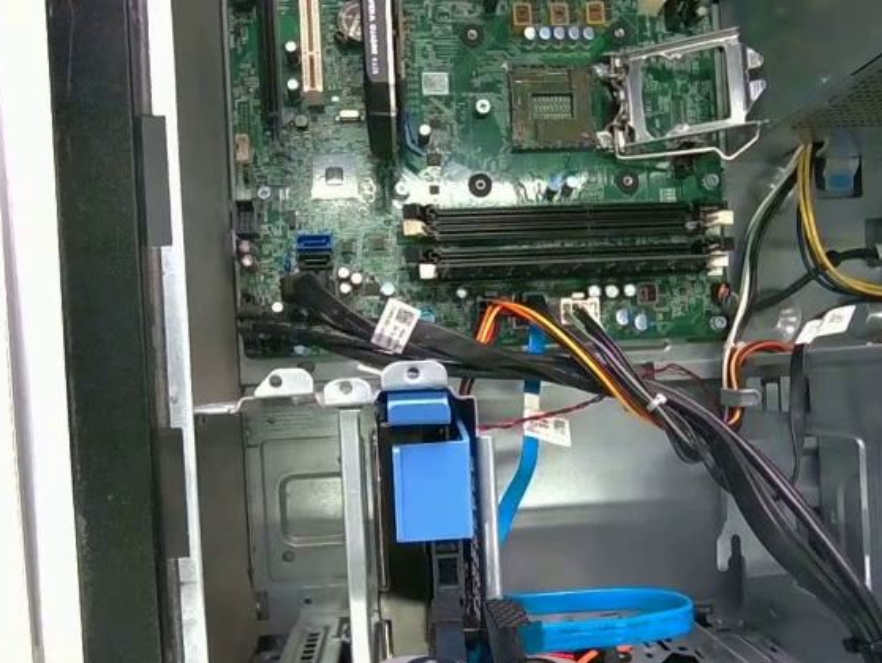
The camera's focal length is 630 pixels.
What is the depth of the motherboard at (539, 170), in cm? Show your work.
Real size ~ 24.5 cm
Edge pixels: (234, 170), (721, 170)
Size in pixels = 721 - 234 = 487 px
Depth = focal length * real size / size in pixels = 630 * 24.5 / 487 = 31.7 cm
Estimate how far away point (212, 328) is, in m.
0.249
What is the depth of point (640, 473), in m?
0.335
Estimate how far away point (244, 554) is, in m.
0.297
